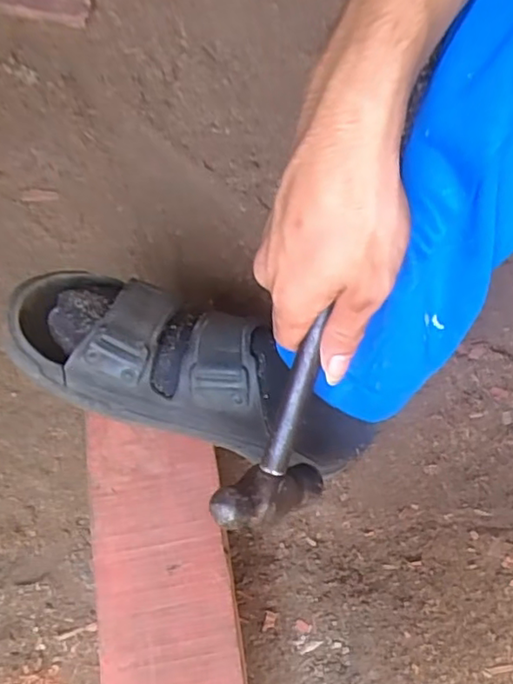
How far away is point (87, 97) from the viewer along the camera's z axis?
73.5 centimetres

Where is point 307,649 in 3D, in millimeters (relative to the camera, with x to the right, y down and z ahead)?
(39, 239, 434)

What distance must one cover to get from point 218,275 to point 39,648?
36.3 cm

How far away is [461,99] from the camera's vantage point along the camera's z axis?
0.315 metres

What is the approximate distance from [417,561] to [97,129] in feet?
1.769

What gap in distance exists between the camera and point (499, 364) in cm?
54.0

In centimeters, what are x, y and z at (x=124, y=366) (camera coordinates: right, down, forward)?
(-8.2, 2.2, 41.3)

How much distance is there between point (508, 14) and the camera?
0.290 metres

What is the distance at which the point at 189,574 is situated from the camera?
42.1cm

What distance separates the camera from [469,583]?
446 millimetres

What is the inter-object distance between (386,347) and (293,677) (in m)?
0.257

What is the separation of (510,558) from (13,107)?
0.659m

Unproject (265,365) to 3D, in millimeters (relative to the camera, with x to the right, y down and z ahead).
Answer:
(8, 22, 420)

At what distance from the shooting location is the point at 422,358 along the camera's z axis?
1.294 ft

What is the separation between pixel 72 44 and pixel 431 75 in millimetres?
557

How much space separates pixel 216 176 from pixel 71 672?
0.483 metres

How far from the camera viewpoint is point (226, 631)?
0.397 metres

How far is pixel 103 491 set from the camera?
1.518ft
